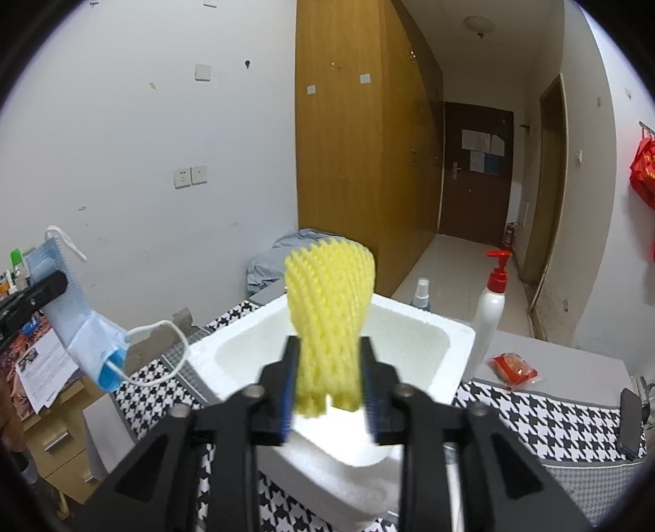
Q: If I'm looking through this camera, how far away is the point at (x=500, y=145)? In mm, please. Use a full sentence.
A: Measured from the camera, the point at (x=500, y=145) is 2496 mm away.
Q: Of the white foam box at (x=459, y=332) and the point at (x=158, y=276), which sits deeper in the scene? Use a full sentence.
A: Of the white foam box at (x=459, y=332) and the point at (x=158, y=276), the more distant from the viewpoint is the point at (x=158, y=276).
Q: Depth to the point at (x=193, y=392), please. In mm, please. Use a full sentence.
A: The distance from the camera to the point at (x=193, y=392) is 310 mm.
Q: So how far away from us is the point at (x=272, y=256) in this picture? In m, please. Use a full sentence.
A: In this image, the depth of the point at (x=272, y=256) is roughly 1.401 m.
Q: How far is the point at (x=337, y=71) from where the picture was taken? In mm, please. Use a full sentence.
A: Looking through the camera, the point at (x=337, y=71) is about 1091 mm away.
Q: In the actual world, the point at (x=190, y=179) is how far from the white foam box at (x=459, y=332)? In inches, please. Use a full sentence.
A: Between the point at (x=190, y=179) and the white foam box at (x=459, y=332), the distance is 45.9 in.
